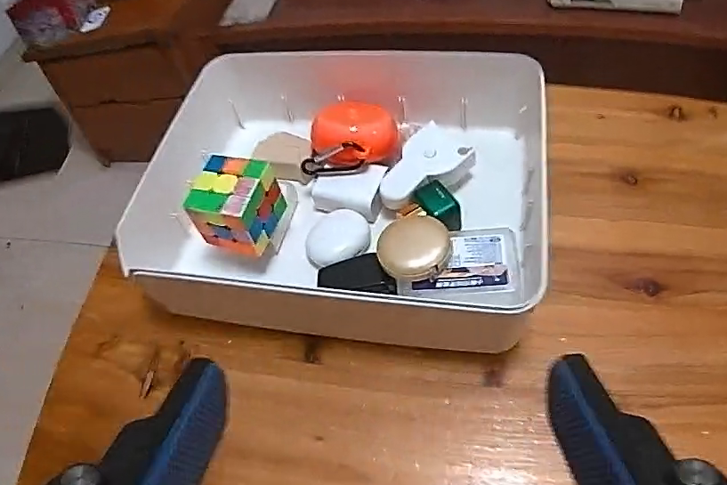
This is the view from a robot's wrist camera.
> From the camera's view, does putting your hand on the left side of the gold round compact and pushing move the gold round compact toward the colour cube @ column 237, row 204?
no
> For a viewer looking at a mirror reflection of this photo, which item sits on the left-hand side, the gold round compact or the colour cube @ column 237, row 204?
the gold round compact
